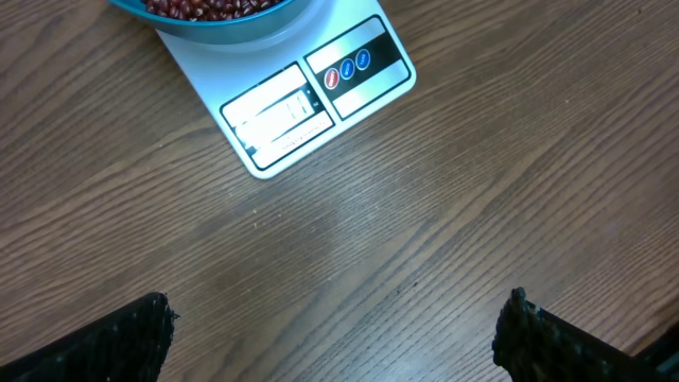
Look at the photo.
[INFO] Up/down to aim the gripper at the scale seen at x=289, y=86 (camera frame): up
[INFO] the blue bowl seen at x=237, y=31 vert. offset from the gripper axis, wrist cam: 68 mm up
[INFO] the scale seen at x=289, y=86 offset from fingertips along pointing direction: 195 mm
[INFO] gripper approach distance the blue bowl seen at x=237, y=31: 150 mm
